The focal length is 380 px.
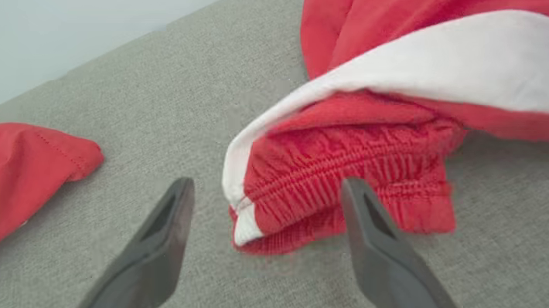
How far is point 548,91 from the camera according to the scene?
0.423 ft

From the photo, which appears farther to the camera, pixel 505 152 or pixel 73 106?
pixel 73 106

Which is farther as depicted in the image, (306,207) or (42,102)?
(42,102)

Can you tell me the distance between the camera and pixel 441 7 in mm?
145

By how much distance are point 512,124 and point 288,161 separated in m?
0.076

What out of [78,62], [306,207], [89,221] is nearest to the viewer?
[306,207]

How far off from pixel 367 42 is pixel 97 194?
16.7 cm

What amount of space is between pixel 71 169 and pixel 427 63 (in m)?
0.189

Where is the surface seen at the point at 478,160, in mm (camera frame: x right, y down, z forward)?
(89, 3, 167)

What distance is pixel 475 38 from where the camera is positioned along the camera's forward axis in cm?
12.6

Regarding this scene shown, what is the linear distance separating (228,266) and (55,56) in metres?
0.440

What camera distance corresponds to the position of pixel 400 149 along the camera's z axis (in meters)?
0.127

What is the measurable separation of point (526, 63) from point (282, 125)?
0.276 feet

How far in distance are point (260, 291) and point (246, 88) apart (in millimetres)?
126

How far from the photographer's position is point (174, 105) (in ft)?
0.804

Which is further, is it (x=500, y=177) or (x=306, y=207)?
(x=500, y=177)

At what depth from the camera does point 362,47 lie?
15.8 centimetres

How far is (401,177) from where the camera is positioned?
133mm

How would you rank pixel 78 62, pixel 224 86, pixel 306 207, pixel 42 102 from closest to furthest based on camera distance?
pixel 306 207
pixel 224 86
pixel 42 102
pixel 78 62

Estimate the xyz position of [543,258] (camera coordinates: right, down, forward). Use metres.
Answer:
(0.100, 0.039, 0.142)

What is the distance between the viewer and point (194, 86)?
0.253 m

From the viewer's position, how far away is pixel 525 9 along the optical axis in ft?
0.441

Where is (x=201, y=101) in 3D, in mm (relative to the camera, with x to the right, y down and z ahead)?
(-47, -34, 240)
